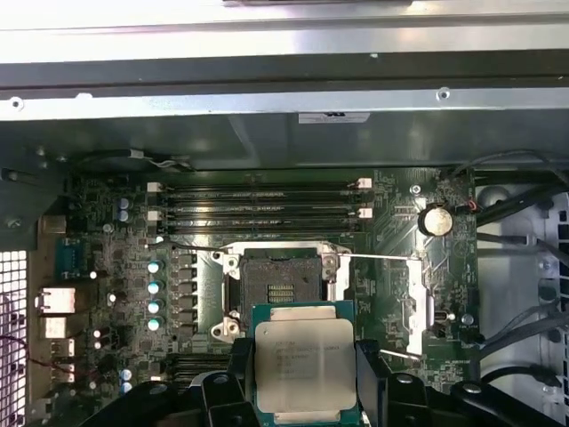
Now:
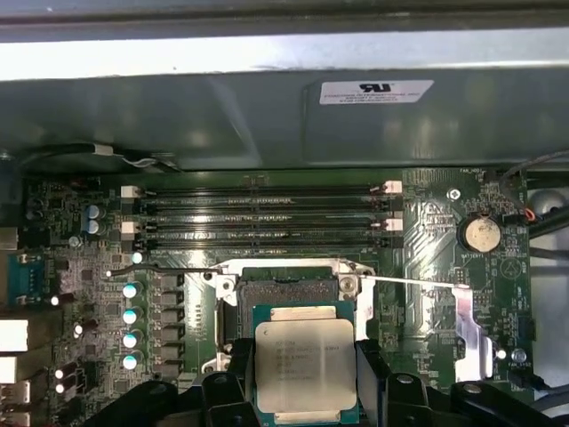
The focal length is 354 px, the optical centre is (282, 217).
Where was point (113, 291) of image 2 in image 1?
[139, 268]
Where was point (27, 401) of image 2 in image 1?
[72, 355]
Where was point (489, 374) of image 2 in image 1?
[432, 324]
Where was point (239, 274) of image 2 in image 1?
[242, 254]
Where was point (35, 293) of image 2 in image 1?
[75, 269]
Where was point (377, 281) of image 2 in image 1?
[352, 258]
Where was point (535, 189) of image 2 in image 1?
[484, 186]
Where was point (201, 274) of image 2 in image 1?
[211, 254]
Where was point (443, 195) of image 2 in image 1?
[406, 190]
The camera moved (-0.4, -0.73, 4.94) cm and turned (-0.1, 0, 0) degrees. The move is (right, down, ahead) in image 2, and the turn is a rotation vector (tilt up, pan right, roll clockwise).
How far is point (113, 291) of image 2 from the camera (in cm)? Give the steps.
Match in image 1: (139, 268)
Lens distortion: small
With the camera's turn undone = (139, 268) rotated by (0.1, 0, 0) degrees = (139, 267)
Disparity in x = 139 - 113 = 26 px
Pixels from centre = 139 - 282 = -143 px
Depth = (focal length * move right - pixels from centre * move ahead) / disparity = (354 * (-0.4) - (-143) * 4.94) / 26 = (-141.6 - (-706.42)) / 26 = 564.82 / 26 = 21.7 cm
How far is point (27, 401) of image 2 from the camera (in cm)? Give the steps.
Match in image 1: (72, 355)
Lens distortion: small
With the camera's turn undone = (72, 355) rotated by (0.1, 0, 0) degrees = (72, 354)
Disparity in y = 354 - 401 = -47 px
Pixels from centre = 354 - 217 = 137 px
Depth = (focal length * move down - pixels from centre * move ahead) / disparity = (354 * (-0.73) - 137 * 4.94) / (-47) = (-258.42 - 676.78) / (-47) = -935.2 / (-47) = 19.9 cm
